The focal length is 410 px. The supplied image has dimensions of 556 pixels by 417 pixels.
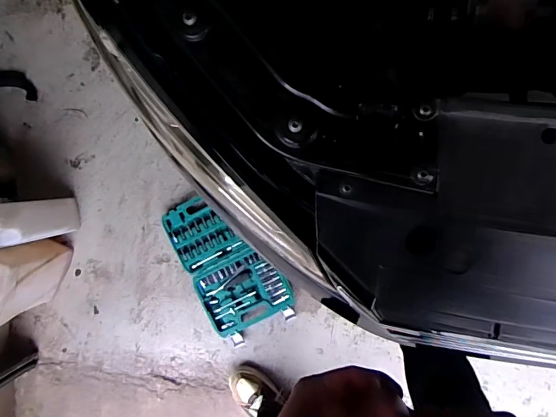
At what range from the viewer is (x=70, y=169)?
4.041ft

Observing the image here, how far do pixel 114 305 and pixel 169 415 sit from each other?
36.3 cm

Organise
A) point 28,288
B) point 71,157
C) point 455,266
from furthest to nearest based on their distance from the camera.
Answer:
point 71,157 > point 28,288 > point 455,266

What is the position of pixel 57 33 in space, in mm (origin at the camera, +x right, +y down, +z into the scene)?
(-636, -504, 1180)

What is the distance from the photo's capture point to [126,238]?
123.7cm

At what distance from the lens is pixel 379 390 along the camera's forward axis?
29.9cm

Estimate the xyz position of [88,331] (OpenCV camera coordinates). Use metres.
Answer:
(-0.566, 0.366, 1.254)

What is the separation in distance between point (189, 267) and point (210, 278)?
68 millimetres

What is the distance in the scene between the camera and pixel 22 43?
4.048 ft

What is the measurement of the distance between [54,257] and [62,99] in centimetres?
47.5

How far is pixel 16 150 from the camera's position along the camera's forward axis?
1.190 meters

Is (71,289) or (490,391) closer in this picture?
(490,391)

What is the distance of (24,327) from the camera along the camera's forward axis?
124.5 centimetres

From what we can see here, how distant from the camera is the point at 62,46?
1191mm

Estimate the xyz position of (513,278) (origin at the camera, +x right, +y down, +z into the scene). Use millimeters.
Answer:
(255, 76, 451)

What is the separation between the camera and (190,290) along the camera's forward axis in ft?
4.032

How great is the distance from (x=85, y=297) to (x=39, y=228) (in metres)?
0.287

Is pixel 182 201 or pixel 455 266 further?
pixel 182 201

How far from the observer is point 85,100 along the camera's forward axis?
1.224m

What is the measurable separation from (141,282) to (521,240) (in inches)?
41.31

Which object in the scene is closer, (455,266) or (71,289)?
(455,266)

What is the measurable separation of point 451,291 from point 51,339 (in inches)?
48.57

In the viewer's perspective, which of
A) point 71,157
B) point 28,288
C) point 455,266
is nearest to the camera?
point 455,266
